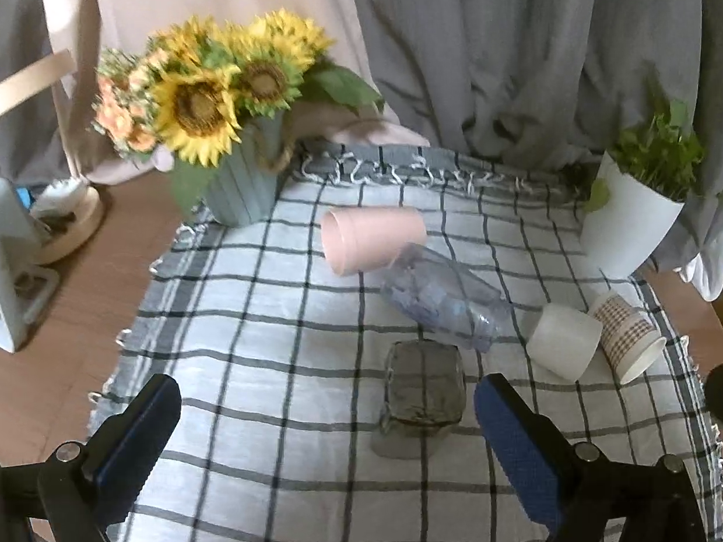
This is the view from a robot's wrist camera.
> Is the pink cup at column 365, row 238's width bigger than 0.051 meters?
yep
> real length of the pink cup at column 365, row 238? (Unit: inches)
Best guess, 5 inches.
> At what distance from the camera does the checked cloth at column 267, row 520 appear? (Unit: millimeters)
The depth is 229 millimeters.
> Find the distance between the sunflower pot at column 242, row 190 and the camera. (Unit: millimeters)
Approximately 428 millimeters.
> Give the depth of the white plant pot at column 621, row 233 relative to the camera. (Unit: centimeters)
36 centimeters, roughly.
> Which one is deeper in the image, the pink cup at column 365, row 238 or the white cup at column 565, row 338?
That would be the pink cup.
